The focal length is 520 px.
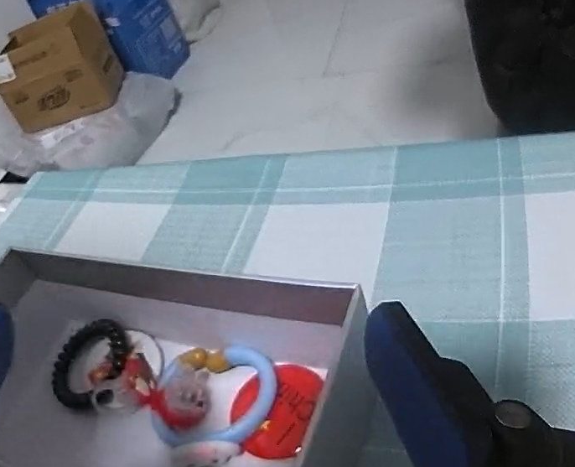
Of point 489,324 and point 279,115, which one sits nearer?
point 489,324

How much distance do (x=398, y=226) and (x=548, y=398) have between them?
0.118 m

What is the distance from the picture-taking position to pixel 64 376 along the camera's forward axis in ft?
0.788

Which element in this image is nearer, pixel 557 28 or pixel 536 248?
pixel 536 248

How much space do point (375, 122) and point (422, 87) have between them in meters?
0.145

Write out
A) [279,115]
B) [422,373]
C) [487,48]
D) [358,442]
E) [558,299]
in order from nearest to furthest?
[422,373]
[358,442]
[558,299]
[487,48]
[279,115]

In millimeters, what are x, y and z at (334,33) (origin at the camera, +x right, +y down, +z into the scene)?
(139, -524, 1307)

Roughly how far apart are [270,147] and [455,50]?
495 mm

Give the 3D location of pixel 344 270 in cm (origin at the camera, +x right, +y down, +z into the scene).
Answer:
(2.8, 1.8, 25.3)

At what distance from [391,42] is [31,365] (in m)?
1.169

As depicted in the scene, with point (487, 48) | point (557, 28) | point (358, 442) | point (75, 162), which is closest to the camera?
point (358, 442)

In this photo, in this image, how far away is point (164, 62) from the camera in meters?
1.342

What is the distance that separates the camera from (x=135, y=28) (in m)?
1.215

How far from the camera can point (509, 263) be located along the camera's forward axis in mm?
222

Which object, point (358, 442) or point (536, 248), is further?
point (536, 248)

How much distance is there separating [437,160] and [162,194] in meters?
0.177

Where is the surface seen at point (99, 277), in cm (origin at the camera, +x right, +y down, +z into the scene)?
(-8.3, 2.1, 22.0)

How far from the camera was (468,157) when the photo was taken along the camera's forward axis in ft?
0.907

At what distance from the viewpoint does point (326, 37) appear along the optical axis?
1313 millimetres

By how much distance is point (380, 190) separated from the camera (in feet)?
0.923

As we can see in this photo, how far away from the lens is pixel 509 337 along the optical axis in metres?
0.199

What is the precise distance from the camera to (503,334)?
201 mm

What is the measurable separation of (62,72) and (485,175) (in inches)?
40.34
